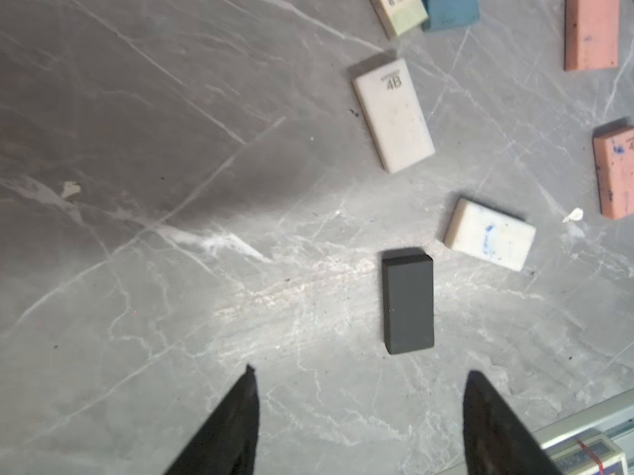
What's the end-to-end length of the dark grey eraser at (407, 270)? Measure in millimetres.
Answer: 47 mm.
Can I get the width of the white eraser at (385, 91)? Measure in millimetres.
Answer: 25 mm.
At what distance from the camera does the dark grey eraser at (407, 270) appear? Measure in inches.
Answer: 7.2 in.
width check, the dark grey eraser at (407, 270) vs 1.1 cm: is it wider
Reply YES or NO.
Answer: YES.
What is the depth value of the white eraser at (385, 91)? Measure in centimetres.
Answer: 16.5 cm.
